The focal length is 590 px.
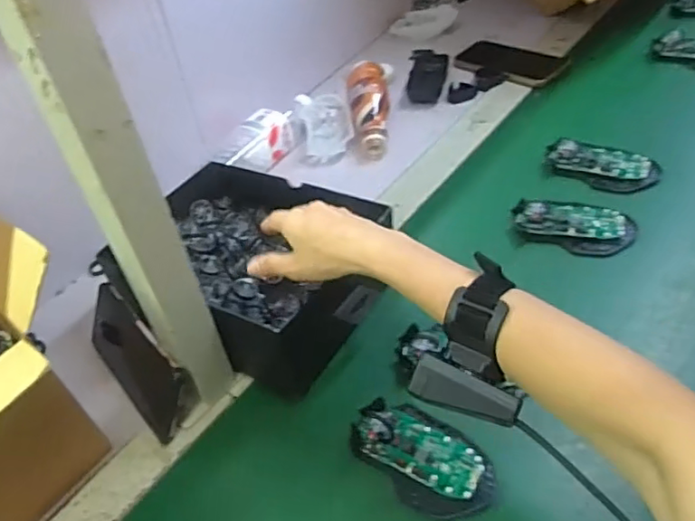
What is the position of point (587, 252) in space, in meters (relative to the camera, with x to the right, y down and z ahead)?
(0.248, -0.008, 0.659)

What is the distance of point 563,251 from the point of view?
0.67 m

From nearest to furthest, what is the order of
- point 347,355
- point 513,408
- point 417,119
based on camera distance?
point 513,408 → point 347,355 → point 417,119

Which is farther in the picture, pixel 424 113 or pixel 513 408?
pixel 424 113

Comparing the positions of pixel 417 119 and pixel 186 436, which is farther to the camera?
pixel 417 119

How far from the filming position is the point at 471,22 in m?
1.08

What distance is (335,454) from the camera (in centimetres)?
49.7

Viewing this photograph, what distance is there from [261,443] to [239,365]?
8.9 centimetres

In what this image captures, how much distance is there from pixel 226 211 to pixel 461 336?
1.243 feet

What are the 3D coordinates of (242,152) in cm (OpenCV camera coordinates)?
(-14.4, -14.6, 78.1)

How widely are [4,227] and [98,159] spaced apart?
0.520ft

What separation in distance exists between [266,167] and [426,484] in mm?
484

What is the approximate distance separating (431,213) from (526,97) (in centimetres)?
31.5

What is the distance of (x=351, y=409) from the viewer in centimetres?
52.6

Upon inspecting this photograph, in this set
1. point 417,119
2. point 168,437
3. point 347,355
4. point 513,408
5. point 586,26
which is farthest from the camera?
point 586,26

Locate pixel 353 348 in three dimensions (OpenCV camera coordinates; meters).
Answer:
(0.003, 0.086, 0.578)

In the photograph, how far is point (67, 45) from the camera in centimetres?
30.0

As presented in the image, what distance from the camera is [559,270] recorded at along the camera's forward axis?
0.67 metres

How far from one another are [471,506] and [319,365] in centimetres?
17.1

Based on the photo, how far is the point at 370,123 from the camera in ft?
2.73

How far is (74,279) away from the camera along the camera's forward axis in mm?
699

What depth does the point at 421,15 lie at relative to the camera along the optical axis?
110.4cm

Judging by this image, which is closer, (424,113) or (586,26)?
(424,113)
